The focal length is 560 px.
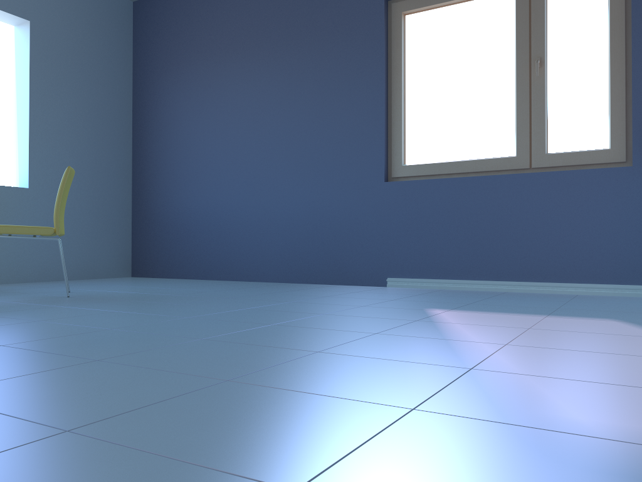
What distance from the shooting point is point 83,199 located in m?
4.60

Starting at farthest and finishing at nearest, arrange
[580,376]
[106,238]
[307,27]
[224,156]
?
[106,238] > [224,156] > [307,27] > [580,376]

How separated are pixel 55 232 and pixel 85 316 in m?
1.05

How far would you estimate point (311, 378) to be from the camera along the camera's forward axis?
1.12 m

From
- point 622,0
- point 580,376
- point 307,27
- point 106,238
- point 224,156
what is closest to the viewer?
point 580,376

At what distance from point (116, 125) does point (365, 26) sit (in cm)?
239

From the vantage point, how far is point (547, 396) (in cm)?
99

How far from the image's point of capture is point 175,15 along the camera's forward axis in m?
4.78

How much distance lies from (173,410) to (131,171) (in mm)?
4479

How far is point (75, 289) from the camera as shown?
11.7 feet

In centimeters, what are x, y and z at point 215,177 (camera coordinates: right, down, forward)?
(-86, -51, 454)

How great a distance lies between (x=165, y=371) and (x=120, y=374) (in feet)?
0.30

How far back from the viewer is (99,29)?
15.6ft

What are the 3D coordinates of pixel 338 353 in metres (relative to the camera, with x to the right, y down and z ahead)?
(0.04, 0.28, 1.39)

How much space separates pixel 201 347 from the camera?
1.47 m

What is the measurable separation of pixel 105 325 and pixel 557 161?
2.65 meters

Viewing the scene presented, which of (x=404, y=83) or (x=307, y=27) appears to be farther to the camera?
(x=307, y=27)

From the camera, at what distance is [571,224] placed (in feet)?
10.5

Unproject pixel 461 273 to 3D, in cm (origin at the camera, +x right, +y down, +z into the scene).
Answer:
(89, 21, 351)

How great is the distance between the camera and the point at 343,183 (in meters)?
3.94

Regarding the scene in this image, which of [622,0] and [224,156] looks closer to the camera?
[622,0]

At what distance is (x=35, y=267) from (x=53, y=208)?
477 millimetres
